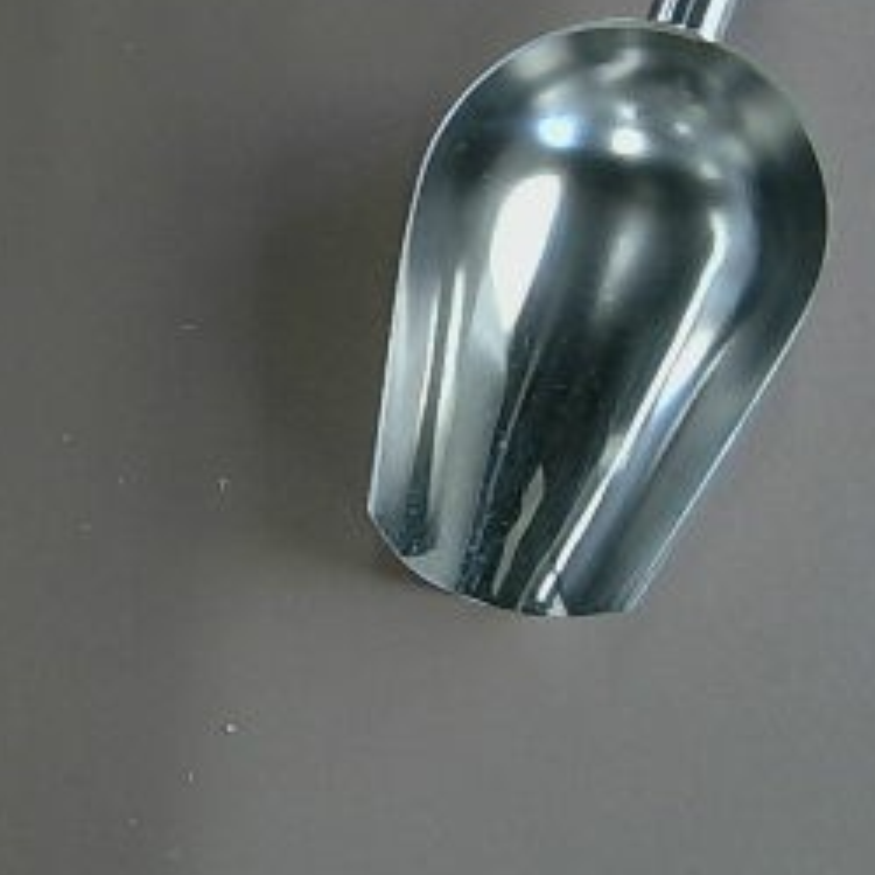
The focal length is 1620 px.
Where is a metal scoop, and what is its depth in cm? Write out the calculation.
Pixel: (614, 250)
Edge pixels: (494, 66), (819, 175)
Size in the image = sqrt((819 - 494)^2 + (175 - 66)^2) = 343 px
True size: about 8.1 cm
Distance from the camera = focal length * true size / size in the image = 1620 * 8.1 / 343 = 38.3 cm
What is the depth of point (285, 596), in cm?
42.8
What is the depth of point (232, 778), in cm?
42.5
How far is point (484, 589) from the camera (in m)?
0.413
